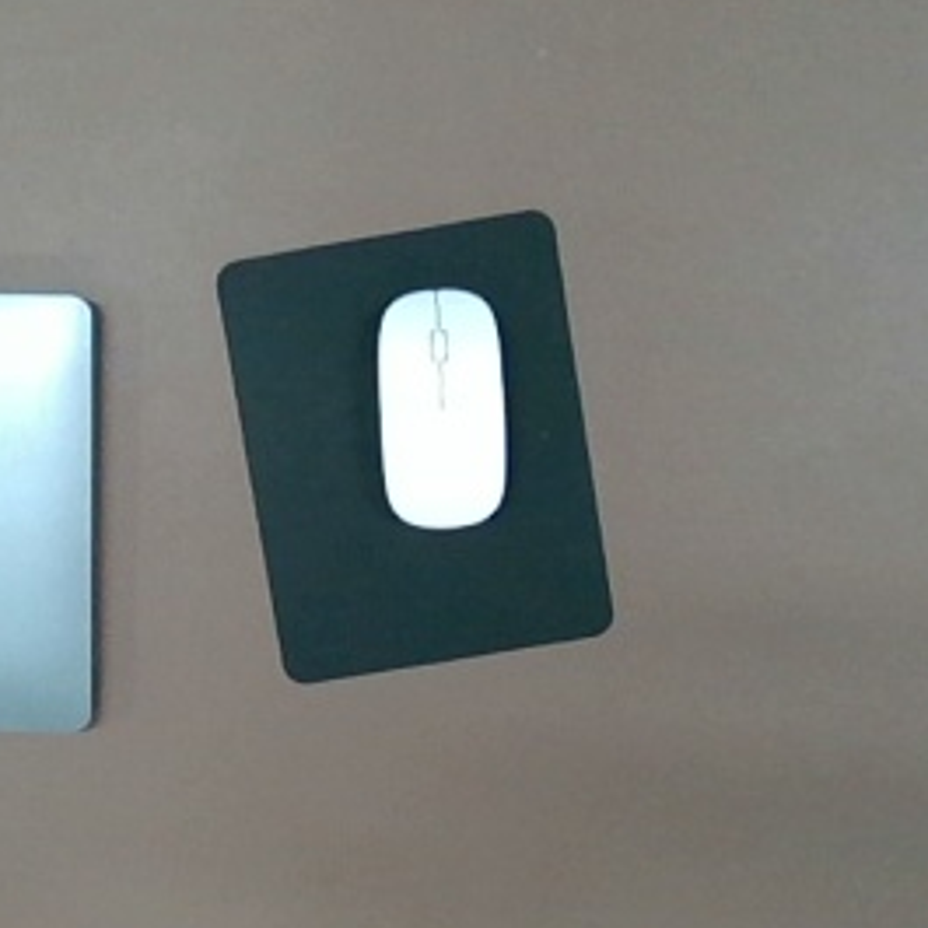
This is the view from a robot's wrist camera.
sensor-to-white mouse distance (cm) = 64.4
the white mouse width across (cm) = 5.8
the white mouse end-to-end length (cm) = 11.2
